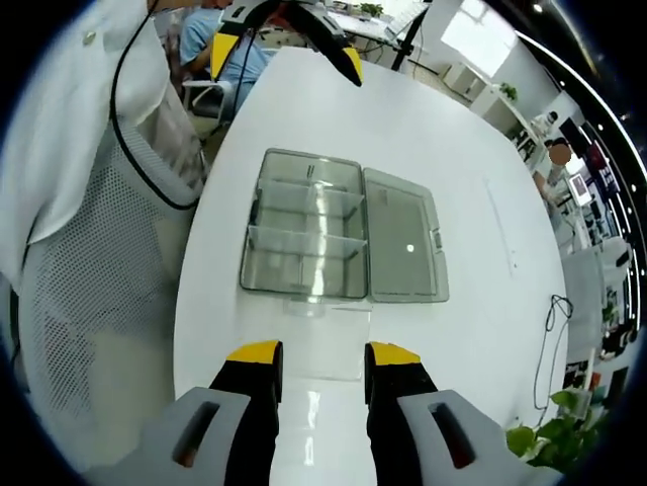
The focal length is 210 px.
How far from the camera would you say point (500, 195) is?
409mm

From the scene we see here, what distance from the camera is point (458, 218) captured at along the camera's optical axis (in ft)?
1.06

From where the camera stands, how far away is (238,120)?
292 millimetres

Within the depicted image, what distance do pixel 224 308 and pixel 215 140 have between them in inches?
47.11

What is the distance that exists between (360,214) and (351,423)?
240 millimetres

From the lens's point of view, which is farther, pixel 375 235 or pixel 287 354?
pixel 375 235

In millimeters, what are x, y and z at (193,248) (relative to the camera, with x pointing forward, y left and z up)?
(210, 148, -1)

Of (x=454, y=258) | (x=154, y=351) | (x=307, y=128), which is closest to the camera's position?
(x=154, y=351)

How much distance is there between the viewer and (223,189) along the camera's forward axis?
244 millimetres

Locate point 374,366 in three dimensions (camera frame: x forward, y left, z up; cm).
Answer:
(8.2, -2.2, -5.2)

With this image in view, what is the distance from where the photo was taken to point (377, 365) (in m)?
0.08

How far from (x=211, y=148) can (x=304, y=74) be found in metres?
0.88

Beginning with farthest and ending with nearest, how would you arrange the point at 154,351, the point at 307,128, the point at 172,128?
1. the point at 307,128
2. the point at 172,128
3. the point at 154,351

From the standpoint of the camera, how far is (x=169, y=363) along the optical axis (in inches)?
6.47

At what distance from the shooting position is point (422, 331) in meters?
0.24

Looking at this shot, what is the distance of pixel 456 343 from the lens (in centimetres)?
23.9

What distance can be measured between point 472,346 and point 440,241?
0.578ft

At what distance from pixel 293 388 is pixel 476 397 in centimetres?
29.5

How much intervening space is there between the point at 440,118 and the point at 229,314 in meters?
0.67

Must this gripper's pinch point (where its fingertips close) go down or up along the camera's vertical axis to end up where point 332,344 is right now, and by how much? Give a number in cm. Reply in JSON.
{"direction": "down", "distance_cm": 4.1}

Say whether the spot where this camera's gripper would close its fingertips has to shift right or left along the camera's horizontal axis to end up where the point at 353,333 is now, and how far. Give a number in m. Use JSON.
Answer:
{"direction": "right", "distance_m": 0.028}

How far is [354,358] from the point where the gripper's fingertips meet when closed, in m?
0.11

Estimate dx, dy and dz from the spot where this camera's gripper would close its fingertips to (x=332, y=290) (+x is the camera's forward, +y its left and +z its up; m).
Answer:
(0.103, -0.004, 0.016)

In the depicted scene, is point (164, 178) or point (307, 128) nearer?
point (164, 178)

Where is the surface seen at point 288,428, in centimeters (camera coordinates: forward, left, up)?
(16.4, 3.8, -19.1)

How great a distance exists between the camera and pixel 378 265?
226 mm

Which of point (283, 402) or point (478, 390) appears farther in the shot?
point (478, 390)
